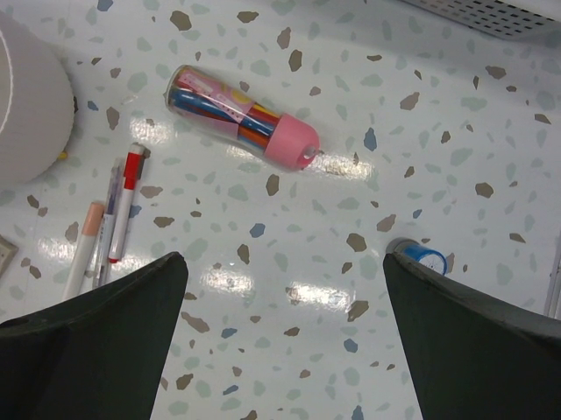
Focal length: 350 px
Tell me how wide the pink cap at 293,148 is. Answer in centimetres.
4.2 centimetres
